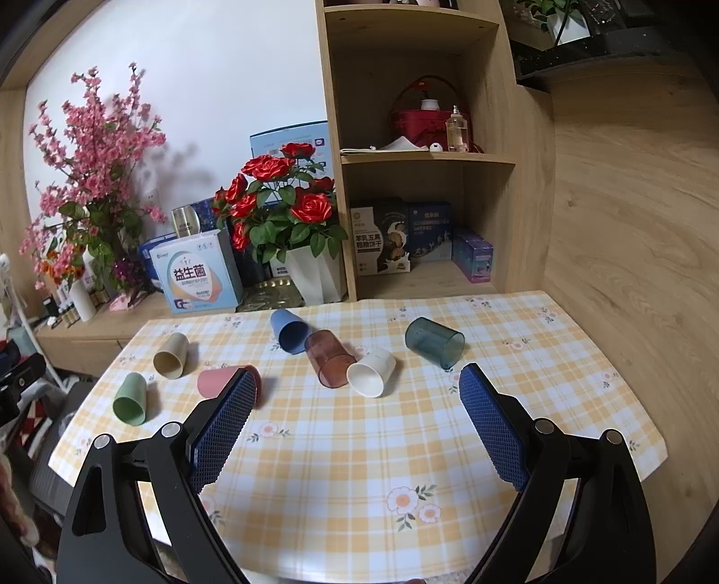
- Please report the distance between the lens and the point at <470, 197>.
- 81.7 centimetres.
- quick check: the point at <307, 238> or the point at <433, 333> closer to cam?
- The point at <433, 333>.
- what depth is the point at <477, 350> at
- 49.0 centimetres.
- How much distance separates the camera from the point at <258, 143>?
- 73.6 centimetres.
- What's the camera depth reading for the point at <295, 196>?
- 50.3 centimetres.
